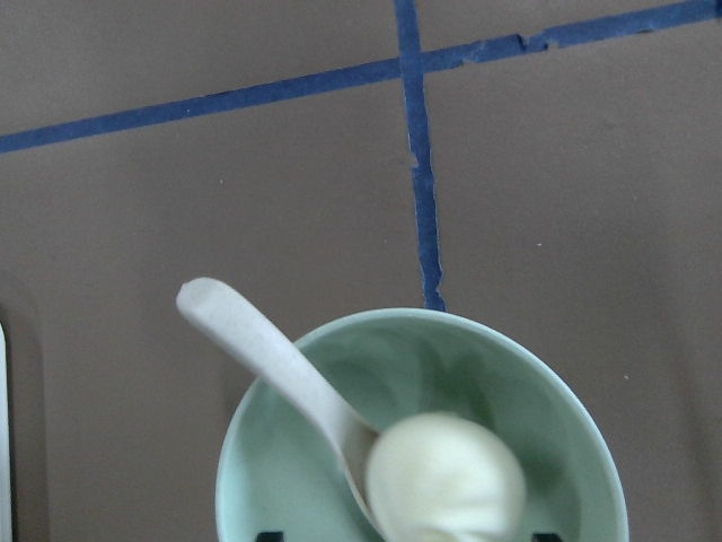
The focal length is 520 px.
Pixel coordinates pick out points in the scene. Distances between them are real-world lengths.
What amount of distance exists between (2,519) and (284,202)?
0.720ft

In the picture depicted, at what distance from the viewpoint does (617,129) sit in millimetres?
217

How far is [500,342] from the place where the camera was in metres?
0.183

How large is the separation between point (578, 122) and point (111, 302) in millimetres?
239

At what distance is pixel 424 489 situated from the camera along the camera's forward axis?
17.3 cm

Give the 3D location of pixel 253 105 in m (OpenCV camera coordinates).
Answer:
(-0.054, -0.080, 0.256)

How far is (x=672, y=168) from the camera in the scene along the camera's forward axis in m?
0.212

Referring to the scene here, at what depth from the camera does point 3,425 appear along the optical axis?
0.899 ft

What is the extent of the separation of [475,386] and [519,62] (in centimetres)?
14.0

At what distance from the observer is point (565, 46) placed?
22.4 centimetres

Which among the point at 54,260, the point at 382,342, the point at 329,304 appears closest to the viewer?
the point at 382,342

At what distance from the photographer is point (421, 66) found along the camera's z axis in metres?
0.238

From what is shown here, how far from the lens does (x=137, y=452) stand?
0.855ft

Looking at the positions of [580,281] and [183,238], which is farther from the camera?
[183,238]

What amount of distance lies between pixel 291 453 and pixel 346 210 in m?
0.108

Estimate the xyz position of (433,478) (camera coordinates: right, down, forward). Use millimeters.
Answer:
(24, 70, 174)

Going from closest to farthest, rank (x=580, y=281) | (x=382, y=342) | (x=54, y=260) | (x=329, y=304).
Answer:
(x=382, y=342) < (x=580, y=281) < (x=329, y=304) < (x=54, y=260)

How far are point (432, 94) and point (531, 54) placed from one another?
0.148ft

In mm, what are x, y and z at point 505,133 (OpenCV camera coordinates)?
(63, -59, 227)

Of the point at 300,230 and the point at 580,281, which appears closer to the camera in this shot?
the point at 580,281

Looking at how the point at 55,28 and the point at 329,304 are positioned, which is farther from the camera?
the point at 55,28

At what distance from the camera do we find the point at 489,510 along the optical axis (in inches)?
6.84

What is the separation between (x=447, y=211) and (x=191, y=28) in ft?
0.532
